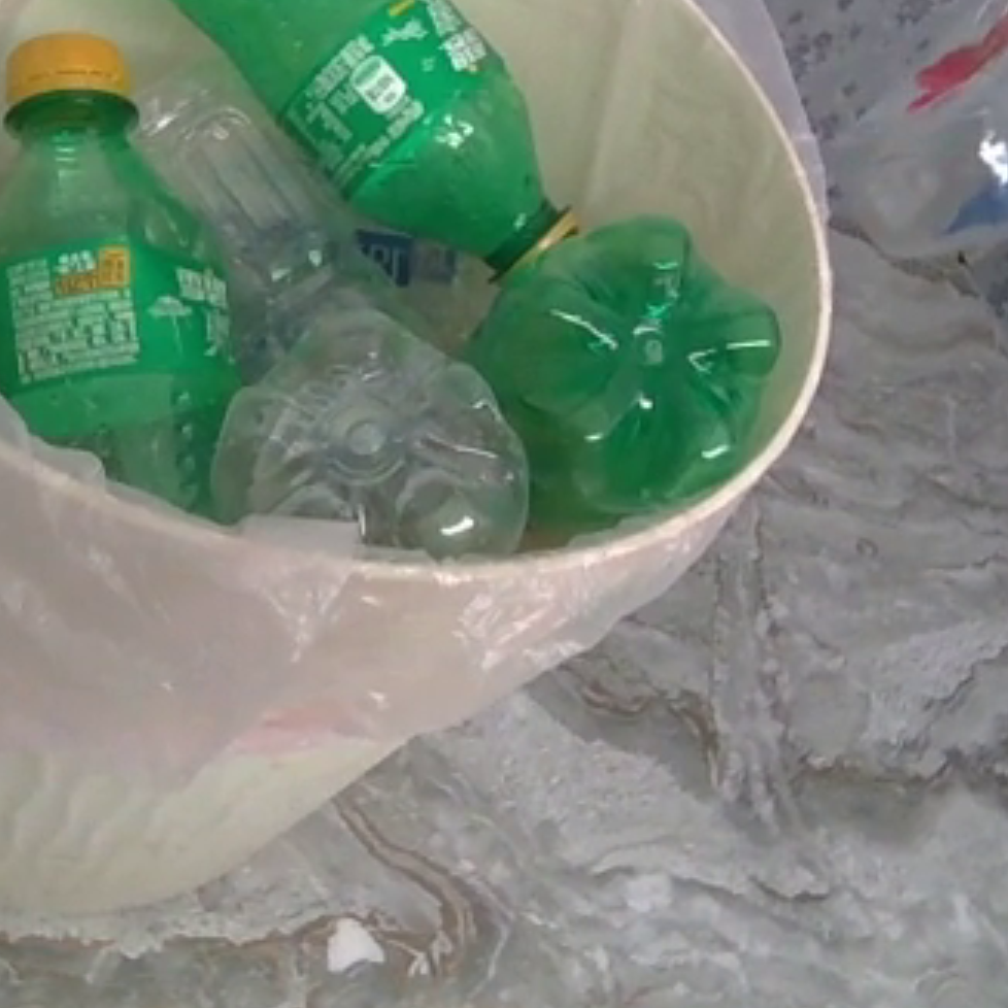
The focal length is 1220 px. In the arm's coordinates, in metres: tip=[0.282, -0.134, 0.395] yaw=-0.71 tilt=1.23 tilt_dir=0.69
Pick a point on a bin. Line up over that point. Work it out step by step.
Bin: pixel (109, 691)
Going straight down, the gripper lands: below the picture
Gap right in the picture ≈ -0.019 m
Gap up in the picture ≈ 0.051 m
Picture right, in the arm's axes = (cos(yaw), sin(yaw)) = (cos(-0.71), sin(-0.71)) = (0.758, -0.652)
Picture up, in the arm's axes = (-sin(yaw), cos(yaw)) = (0.652, 0.758)
Move = gap right × picture right + gap up × picture up = -0.019 × (0.758, -0.652) + 0.051 × (0.652, 0.758) = (0.019, 0.051) m
Goal = tip + move = (0.282, -0.134) + (0.019, 0.051) = (0.301, -0.083) m
Distance to move = √(0.019² + 0.051²) = 0.054 m
Lined up before the move (within 0.02 m)? 0.054 ≥ 0.02, so no
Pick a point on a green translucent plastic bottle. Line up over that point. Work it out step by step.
Green translucent plastic bottle: pixel (626, 360)
Going straight down, the gripper lands: below the picture
Gap right in the picture ≈ 0.061 m
Gap up in the picture ≈ 0.124 m
Picture right, in the arm's axes = (cos(yaw), sin(yaw)) = (cos(-0.71), sin(-0.71)) = (0.758, -0.652)
Picture up, in the arm's axes = (-sin(yaw), cos(yaw)) = (0.652, 0.758)
Move = gap right × picture right + gap up × picture up = 0.061 × (0.758, -0.652) + 0.124 × (0.652, 0.758) = (0.127, 0.054) m
Goal = tip + move = (0.282, -0.134) + (0.127, 0.054) = (0.409, -0.080) m
Distance to move = √(0.127² + 0.054²) = 0.138 m
Lined up before the move (within 0.02 m)? 0.138 ≥ 0.02, so no
